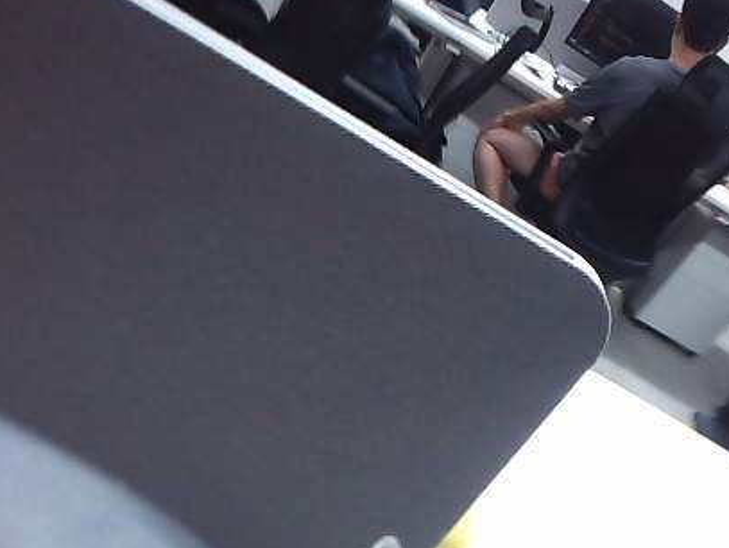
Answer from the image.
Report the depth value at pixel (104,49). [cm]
Looks like 34.5cm.

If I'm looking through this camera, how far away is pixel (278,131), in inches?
Roughly 13.7in.

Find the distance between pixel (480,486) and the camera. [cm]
Somewhere near 40.1cm.

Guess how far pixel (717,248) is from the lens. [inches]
Roughly 151.6in.

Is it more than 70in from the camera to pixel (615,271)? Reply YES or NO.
YES

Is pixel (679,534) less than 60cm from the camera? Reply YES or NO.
NO

